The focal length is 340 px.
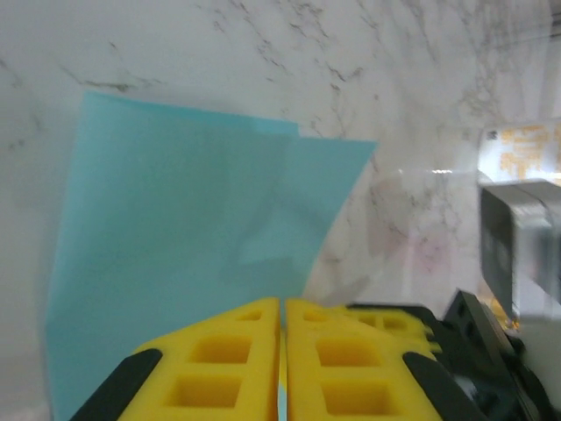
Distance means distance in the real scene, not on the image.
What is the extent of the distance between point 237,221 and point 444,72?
0.223 meters

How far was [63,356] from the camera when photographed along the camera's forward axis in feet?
0.302

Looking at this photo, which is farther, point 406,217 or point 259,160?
point 406,217

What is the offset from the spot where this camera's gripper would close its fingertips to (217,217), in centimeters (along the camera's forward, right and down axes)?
(2.8, -2.3, -2.6)

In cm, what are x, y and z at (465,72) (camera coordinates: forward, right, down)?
(29.6, 16.2, -11.9)

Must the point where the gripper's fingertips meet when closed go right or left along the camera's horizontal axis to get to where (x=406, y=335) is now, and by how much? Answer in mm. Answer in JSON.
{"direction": "right", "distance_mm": 51}

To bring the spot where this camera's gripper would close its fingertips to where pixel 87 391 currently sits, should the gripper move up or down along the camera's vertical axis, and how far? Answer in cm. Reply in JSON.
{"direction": "down", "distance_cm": 2.3}

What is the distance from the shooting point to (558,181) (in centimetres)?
30.0

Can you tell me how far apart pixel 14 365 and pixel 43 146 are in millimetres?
55

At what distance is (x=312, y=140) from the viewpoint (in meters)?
0.157

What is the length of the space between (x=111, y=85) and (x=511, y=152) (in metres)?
0.351

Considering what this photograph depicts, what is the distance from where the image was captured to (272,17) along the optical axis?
132 mm

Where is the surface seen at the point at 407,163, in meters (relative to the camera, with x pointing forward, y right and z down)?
(0.230, 0.086, -0.031)

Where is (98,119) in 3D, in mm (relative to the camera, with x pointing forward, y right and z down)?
(92, -49, -24)

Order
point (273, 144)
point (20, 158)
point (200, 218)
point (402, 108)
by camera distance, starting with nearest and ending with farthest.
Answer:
point (20, 158), point (200, 218), point (273, 144), point (402, 108)

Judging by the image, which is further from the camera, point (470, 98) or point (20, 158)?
point (470, 98)

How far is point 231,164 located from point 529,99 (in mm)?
564

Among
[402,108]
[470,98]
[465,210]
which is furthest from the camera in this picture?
[465,210]

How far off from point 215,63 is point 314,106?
0.054 metres

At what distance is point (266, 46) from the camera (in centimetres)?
13.1

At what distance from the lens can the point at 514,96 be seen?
439 mm

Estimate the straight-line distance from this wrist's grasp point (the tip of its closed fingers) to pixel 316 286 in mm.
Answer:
78

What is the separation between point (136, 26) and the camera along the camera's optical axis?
3.79 inches

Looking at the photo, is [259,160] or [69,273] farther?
[259,160]

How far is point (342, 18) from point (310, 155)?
0.069 metres

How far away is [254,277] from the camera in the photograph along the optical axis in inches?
5.50

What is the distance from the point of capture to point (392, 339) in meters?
0.068
